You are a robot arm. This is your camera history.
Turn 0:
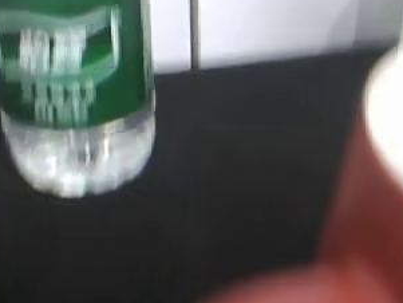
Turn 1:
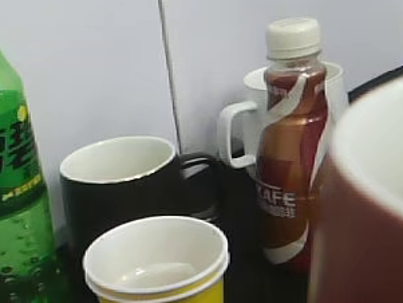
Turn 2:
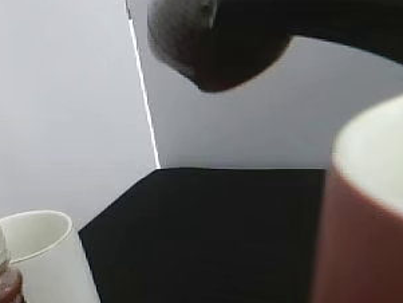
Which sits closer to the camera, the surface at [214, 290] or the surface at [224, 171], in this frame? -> The surface at [214, 290]
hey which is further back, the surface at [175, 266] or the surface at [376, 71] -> The surface at [376, 71]
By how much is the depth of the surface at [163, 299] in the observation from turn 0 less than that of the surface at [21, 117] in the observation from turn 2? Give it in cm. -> 40.5 centimeters
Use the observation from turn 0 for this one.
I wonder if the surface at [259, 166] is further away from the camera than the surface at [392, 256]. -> Yes
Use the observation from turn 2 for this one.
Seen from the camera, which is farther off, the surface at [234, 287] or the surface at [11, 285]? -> The surface at [234, 287]
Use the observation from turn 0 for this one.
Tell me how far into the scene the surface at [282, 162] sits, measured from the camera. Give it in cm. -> 25.0 centimeters
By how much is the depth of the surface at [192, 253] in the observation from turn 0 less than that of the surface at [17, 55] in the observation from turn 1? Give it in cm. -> 26.0 centimeters
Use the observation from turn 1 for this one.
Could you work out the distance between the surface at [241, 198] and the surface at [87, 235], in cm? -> 17.1 centimeters
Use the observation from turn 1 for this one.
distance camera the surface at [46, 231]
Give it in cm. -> 38.4 centimeters
